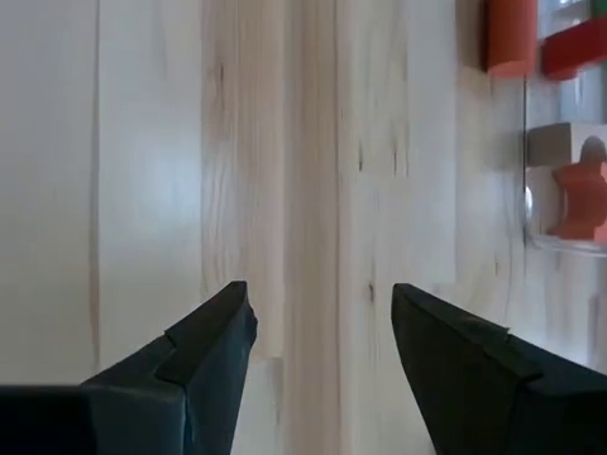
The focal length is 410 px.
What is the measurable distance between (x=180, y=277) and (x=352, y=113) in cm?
13.1

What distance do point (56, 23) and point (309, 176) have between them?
0.13m

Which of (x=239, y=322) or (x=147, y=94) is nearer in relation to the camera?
(x=239, y=322)

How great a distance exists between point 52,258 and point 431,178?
0.22m

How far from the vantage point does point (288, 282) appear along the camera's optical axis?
0.21m

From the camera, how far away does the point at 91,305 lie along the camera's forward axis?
0.16 m

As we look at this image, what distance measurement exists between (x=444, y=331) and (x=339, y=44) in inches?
7.59

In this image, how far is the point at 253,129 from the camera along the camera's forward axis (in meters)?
0.20

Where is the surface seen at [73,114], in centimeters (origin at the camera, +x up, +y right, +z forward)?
(4.5, -9.1, 15.9)

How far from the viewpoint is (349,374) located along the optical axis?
9.17 inches

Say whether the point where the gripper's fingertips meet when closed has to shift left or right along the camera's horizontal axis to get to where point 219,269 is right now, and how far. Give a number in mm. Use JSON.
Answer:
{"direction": "left", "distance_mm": 46}

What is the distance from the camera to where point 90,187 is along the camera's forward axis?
0.16m

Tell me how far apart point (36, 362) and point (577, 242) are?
356mm

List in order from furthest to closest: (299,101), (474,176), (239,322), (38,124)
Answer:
(474,176)
(299,101)
(38,124)
(239,322)

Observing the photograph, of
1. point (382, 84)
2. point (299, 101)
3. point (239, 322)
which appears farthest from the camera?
point (382, 84)

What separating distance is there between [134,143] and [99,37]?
0.145 ft

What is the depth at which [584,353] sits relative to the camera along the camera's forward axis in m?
0.37

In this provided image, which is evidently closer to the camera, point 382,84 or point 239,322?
point 239,322

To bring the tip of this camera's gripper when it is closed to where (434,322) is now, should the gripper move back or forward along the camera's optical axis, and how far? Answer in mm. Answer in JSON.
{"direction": "back", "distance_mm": 26}

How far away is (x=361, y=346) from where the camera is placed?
0.779 ft

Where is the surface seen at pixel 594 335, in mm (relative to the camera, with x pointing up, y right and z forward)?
(-99, 266, 383)

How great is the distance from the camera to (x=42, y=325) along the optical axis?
153 mm

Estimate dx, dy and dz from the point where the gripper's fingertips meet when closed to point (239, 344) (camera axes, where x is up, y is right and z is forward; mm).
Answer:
(-6, -20, -22)

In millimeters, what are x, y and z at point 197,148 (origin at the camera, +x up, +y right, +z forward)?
(36, -48, 187)

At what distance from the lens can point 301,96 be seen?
0.708 ft

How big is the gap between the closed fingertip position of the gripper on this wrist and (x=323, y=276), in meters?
0.11
